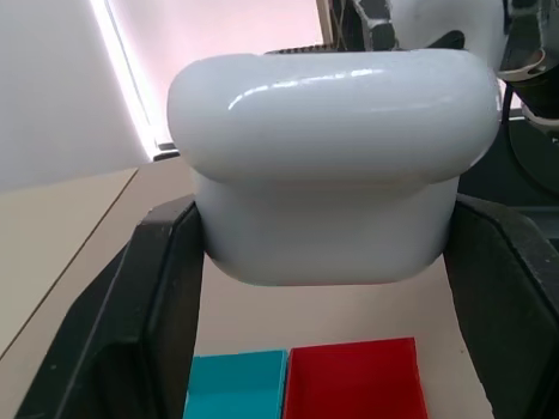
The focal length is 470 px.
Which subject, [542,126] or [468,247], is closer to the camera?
[468,247]

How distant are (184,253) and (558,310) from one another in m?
0.056

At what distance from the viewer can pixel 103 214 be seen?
59.1cm

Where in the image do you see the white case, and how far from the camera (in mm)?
[330, 170], 74 mm

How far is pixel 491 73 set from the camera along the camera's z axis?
72 millimetres

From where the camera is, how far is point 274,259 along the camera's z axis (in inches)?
3.68

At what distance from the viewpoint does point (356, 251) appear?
9.2 centimetres

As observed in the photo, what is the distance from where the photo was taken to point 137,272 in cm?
6.9

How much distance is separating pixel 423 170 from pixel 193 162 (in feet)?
0.119

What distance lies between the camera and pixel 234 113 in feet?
0.231

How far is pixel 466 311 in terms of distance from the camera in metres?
0.087

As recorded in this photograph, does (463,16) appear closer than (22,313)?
Yes

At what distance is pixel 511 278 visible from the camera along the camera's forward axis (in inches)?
2.75

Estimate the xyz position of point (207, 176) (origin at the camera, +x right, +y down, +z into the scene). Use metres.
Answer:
(-0.012, -0.005, 0.078)

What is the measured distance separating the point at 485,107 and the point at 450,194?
0.020 m

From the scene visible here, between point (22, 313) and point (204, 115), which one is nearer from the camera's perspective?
point (204, 115)

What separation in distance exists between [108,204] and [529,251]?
0.609 meters

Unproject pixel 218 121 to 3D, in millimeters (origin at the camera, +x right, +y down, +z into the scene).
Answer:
(-9, -13, 71)
